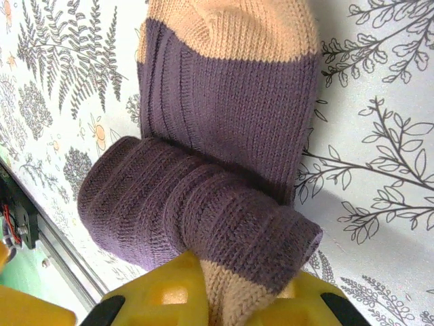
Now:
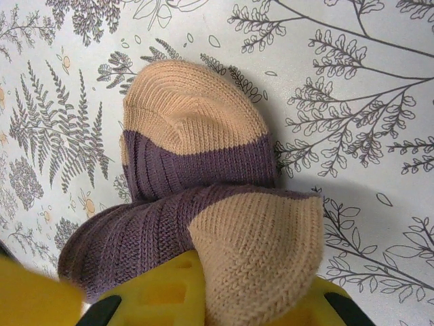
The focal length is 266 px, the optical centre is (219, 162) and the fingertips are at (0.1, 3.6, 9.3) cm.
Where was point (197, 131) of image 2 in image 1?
[233, 30]
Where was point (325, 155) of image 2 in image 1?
[397, 54]
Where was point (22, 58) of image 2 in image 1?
out of view
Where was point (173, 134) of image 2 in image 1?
[203, 29]
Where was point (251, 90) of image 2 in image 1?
out of view
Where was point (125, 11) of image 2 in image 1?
out of view
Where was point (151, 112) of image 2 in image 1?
[183, 0]
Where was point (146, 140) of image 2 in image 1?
[170, 33]
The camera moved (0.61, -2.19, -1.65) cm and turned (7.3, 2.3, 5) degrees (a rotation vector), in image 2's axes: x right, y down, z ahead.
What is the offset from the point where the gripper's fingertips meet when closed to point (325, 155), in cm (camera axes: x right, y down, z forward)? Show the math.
Same point in image 1: (397, 54)
Lens distortion: small
Without the rotation = (397, 54) rotated by (-7.3, -2.3, -5) degrees = (367, 80)
Disparity in y = 80 - 155 = -75 px
Pixels from centre = 80 - 162 = -82 px
Depth = (focal length × move down - pixels from centre × move ahead) / disparity = (266 × (-2.19) - (-82) × (-1.65)) / (-75) = (-582.54 - 135.3) / (-75) = -717.84 / (-75) = 9.6 cm
Right of the camera = (x - centre x) × depth / focal length = (325 - 219) × 9.6 / 266 = 3.8 cm
Down from the camera = (y - centre y) × depth / focal length = (155 - 162) × 9.6 / 266 = -0.3 cm
From the fingertips = (right, down, depth) - fingertips = (3.8, -0.3, 9.6) - (0.1, 3.6, 9.3) = (3.7, -3.9, 0.3) cm
Between the fingers? no
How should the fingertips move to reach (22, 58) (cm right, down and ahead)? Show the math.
Same point in image 1: out of view, so can't triangulate
Estimated depth ≈ 20.8 cm
Right of the camera ≈ -15.6 cm
Down from the camera ≈ -8.3 cm
From the fingertips = (right, down, depth) - fingertips = (-15.6, -8.3, 20.8) - (0.1, 3.6, 9.3) = (-15.7, -11.9, 11.5) cm
Between the fingers? no
